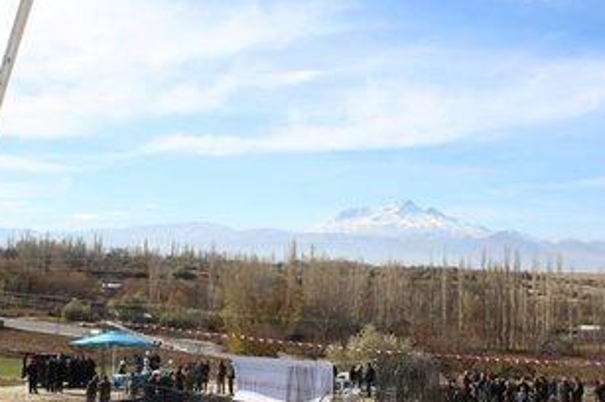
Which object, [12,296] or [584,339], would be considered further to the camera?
[12,296]

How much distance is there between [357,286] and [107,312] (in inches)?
712

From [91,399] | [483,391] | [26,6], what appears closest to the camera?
[26,6]

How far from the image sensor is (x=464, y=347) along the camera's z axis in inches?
2237

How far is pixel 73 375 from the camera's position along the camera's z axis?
3086cm

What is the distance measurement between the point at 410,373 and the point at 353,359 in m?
10.9

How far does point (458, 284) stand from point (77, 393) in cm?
4564

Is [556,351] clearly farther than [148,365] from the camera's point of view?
Yes

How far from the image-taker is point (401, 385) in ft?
80.5

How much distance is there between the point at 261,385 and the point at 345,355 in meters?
10.7

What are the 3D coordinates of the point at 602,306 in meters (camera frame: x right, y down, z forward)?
(23.97, 8.41, 75.05)

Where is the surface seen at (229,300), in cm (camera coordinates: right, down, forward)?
(-455, 619, 5853)

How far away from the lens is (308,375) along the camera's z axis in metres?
26.5

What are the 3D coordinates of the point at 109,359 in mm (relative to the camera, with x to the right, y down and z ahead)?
(-9148, 7499, 44576)

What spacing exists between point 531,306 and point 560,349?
10823 mm

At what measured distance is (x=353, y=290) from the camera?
67.7 m

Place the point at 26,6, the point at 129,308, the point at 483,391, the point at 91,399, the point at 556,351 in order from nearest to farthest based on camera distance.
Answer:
the point at 26,6
the point at 91,399
the point at 483,391
the point at 556,351
the point at 129,308

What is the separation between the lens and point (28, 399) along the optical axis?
88.9ft

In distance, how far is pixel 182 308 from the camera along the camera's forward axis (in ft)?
233

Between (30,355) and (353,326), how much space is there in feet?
106

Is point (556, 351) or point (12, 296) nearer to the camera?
point (556, 351)

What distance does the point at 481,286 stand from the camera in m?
70.9

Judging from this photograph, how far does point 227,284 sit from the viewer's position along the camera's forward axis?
61718mm
